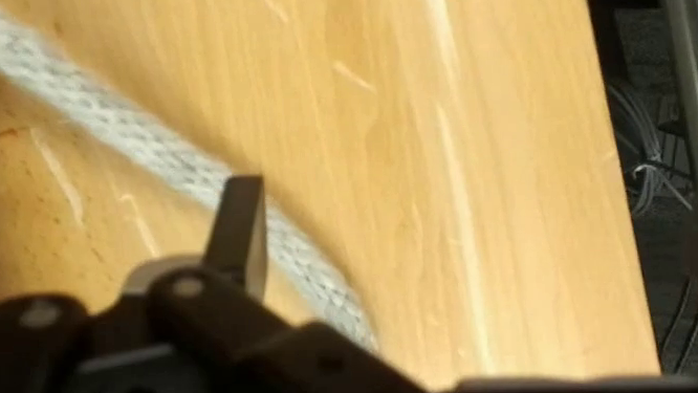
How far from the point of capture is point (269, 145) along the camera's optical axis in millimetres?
306

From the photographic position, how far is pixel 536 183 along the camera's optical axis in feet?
1.00

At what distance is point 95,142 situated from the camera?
29.9 cm

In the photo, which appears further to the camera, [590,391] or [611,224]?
[611,224]

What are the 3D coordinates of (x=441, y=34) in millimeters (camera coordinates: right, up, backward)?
(37, 64, -302)

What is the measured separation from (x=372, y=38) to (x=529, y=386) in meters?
0.22

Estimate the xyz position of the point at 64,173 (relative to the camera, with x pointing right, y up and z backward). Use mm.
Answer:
(-112, 9, -302)

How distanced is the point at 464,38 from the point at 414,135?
4.3 cm

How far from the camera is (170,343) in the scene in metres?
0.11

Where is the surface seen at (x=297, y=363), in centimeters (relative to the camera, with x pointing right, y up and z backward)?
(-0.6, -1.9, -8.9)

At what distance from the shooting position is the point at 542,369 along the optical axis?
0.32 m

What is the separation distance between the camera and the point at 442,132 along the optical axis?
30.5cm

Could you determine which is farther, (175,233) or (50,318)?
(175,233)

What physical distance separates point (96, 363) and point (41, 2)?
232mm

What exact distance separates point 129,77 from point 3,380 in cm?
22.6

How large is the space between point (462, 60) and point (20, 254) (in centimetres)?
19.1

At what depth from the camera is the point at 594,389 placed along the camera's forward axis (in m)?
0.10

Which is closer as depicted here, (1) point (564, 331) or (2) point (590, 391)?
(2) point (590, 391)

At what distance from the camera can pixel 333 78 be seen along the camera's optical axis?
304 mm

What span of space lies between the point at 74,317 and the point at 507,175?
0.23 m

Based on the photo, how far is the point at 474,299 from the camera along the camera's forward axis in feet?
1.03
